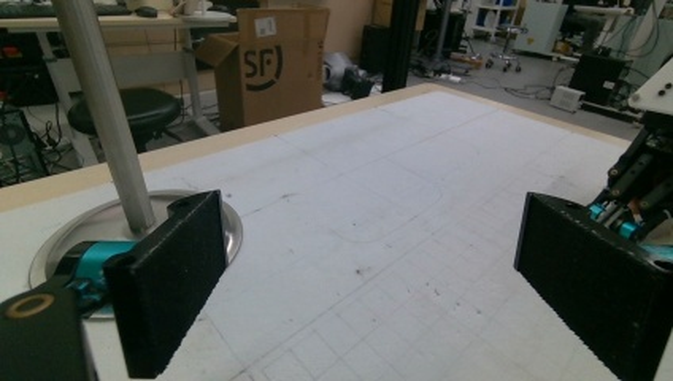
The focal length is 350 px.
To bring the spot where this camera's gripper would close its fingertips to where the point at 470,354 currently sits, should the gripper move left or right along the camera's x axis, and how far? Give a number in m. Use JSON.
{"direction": "right", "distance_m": 0.074}

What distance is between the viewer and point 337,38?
301.5 centimetres

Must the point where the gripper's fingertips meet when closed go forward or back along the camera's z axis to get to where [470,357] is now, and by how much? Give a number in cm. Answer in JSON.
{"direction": "forward", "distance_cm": 9.8}

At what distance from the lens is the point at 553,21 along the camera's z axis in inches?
151.07

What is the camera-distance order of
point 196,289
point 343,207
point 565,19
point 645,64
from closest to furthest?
point 196,289 → point 343,207 → point 645,64 → point 565,19

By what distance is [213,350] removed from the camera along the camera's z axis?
20.5 cm

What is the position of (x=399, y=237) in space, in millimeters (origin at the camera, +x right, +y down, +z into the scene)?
(56, 42, 307)

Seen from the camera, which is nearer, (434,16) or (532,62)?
(434,16)

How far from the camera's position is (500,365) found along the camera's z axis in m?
0.209

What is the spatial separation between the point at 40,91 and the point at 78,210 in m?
2.243

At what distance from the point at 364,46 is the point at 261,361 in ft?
10.743

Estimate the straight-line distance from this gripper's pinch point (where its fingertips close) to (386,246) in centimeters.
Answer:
18.8

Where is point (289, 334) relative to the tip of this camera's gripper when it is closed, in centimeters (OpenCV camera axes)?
(-3.9, 8.3, 10.4)

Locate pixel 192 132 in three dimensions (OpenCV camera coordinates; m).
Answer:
(-0.778, -0.314, 1.859)

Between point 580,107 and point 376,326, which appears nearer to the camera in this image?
point 376,326

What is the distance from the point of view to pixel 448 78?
10.918 feet

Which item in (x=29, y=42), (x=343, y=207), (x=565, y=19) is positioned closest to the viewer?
(x=343, y=207)

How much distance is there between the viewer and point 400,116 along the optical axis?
0.575m

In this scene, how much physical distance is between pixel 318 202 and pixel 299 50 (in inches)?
63.61

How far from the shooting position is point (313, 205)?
33.9cm

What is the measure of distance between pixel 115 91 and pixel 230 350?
0.176 m

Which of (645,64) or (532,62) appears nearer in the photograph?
(645,64)

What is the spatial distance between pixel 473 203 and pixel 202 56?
5.564 ft

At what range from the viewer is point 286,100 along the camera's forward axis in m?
1.856

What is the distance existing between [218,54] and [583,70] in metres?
2.698

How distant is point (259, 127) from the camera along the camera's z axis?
49.3cm

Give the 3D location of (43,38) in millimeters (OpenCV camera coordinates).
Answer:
(-1224, -633, 1429)
